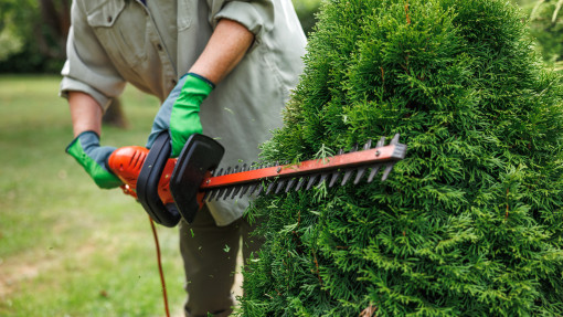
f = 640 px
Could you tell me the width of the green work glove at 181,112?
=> Something like 0.3 feet.
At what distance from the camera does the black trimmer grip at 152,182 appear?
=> Somewhere near 4.7 feet.
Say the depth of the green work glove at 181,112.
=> Somewhere near 5.0 feet.
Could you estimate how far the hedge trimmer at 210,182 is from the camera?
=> 4.7 feet from the camera.
